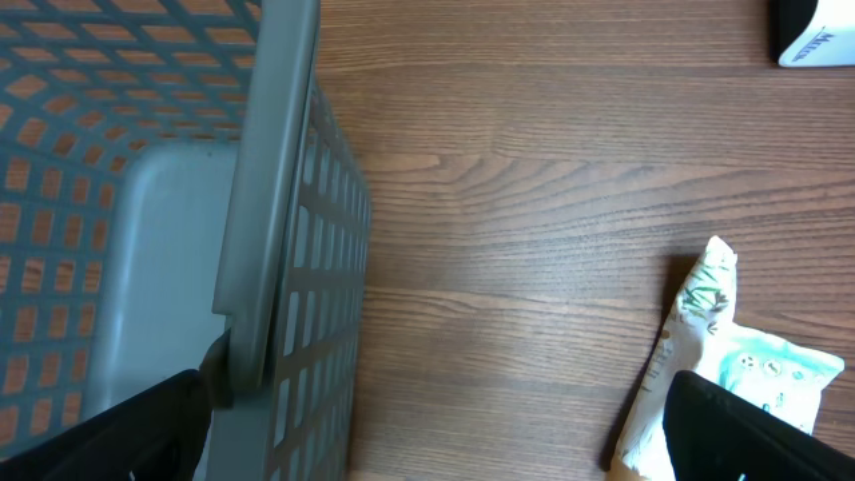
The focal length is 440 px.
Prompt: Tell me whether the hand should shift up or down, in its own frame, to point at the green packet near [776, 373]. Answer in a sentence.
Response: Move down.

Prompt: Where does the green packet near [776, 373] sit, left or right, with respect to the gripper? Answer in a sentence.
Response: I'd say right.

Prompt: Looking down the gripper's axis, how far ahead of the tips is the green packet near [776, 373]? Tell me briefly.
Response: Approximately 17.2 cm.

